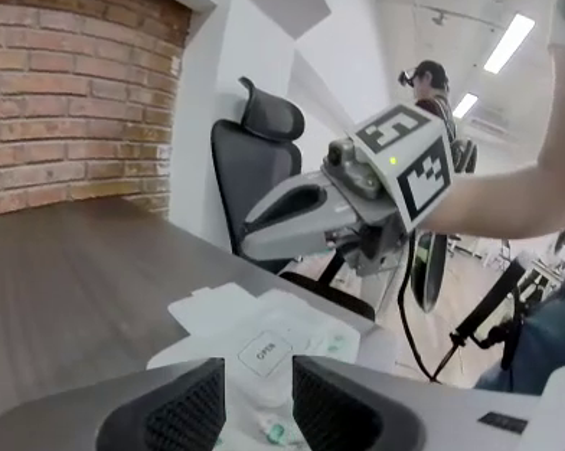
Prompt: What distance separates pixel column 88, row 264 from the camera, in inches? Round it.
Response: approx. 10 in

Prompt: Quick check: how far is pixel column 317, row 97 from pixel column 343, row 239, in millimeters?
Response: approx. 1720 mm

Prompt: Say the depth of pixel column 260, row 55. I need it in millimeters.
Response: approx. 725 mm

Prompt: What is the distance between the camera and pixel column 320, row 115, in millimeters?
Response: approx. 1879 mm

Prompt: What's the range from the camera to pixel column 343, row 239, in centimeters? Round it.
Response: approx. 19 cm

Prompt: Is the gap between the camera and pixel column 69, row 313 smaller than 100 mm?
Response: no

